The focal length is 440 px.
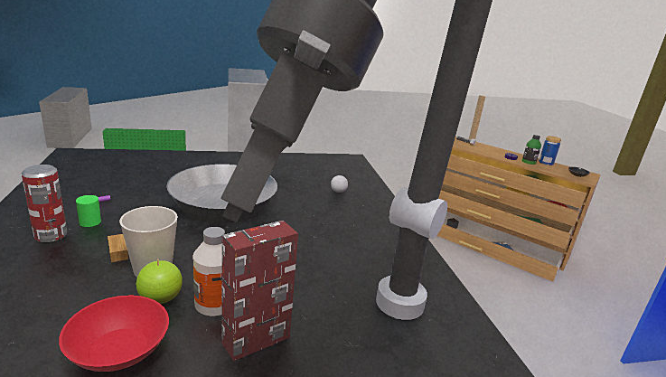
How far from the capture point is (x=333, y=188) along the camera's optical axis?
1.08 metres

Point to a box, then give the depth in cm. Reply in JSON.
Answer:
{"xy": [257, 287], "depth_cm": 55.2}

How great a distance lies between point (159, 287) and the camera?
0.63 metres

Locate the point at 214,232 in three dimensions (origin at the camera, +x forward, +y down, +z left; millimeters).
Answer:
(625, 64, 170)

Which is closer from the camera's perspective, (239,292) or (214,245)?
(239,292)

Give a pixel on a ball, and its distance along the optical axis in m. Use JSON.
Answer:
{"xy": [339, 183], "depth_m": 1.074}

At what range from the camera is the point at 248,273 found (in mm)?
535

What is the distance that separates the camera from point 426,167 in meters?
0.61

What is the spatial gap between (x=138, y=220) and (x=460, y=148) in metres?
1.72

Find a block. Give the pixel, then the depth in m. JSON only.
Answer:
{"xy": [117, 248], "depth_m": 0.749}

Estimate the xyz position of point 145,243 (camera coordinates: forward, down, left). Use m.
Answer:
(0.671, 0.085, 0.290)

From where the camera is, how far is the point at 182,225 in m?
0.88

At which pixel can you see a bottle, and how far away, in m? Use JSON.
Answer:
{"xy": [208, 273], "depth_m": 0.620}

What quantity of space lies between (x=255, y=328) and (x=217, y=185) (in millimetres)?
542

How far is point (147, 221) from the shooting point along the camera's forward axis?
73.7 centimetres

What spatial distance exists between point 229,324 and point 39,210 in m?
0.43

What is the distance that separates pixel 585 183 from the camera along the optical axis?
1.88m

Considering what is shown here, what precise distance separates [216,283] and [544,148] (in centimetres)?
182.2

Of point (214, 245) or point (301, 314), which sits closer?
point (214, 245)

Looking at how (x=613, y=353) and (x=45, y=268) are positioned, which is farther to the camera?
(x=613, y=353)

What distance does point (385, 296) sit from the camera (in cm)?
68.8
